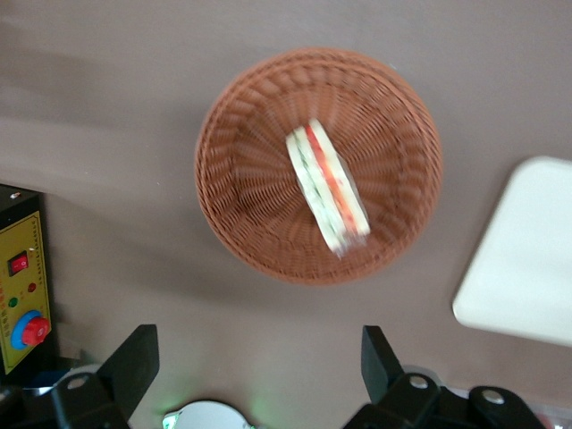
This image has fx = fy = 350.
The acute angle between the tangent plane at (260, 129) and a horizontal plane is 2 degrees.
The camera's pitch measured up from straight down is 23 degrees.
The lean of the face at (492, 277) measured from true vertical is 90 degrees.
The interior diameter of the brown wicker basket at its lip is 0.274 m.
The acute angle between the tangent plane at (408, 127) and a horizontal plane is 64 degrees.
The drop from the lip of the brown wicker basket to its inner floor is 0.044 m.
